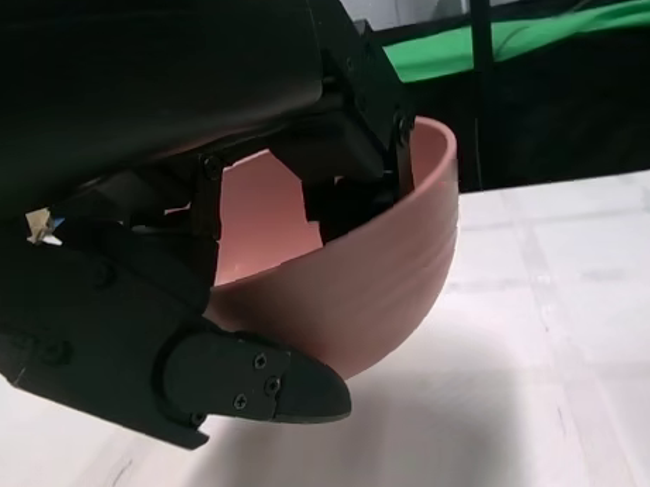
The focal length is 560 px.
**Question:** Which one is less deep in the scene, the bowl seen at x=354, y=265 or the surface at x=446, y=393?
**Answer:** That's the bowl seen at x=354, y=265.

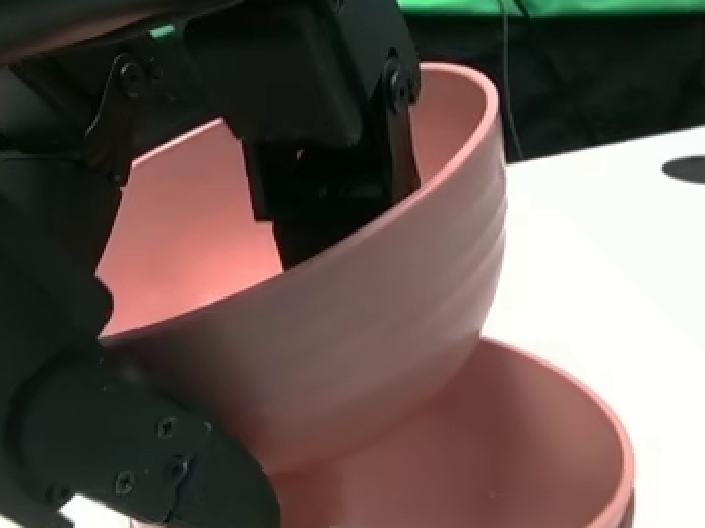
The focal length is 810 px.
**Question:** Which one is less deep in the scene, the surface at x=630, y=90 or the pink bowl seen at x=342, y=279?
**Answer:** That's the pink bowl seen at x=342, y=279.

